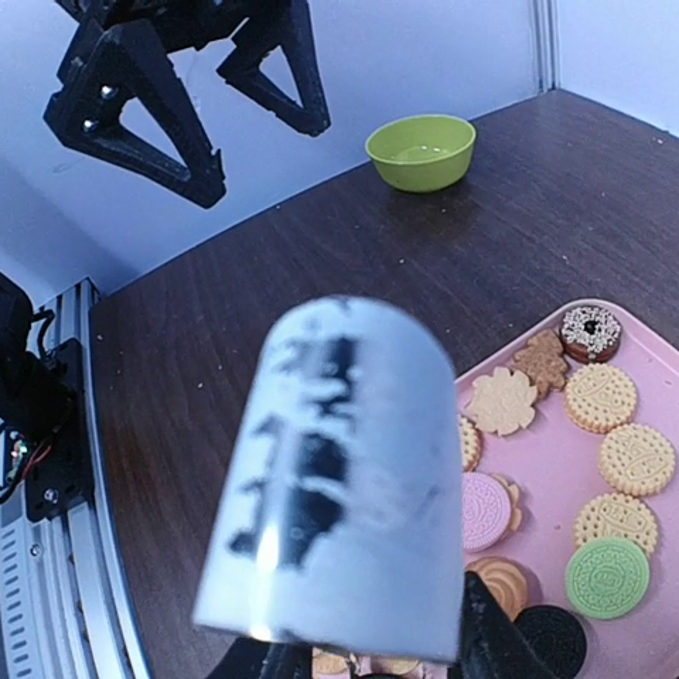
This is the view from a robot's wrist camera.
Q: If the image were rotated 180 degrees, which side would the tan ridged cookie seen at [637, 459] be on, left or right?
A: Left.
Q: Is the right half of the image free of the black cookie seen at [552, 630]?
A: No.
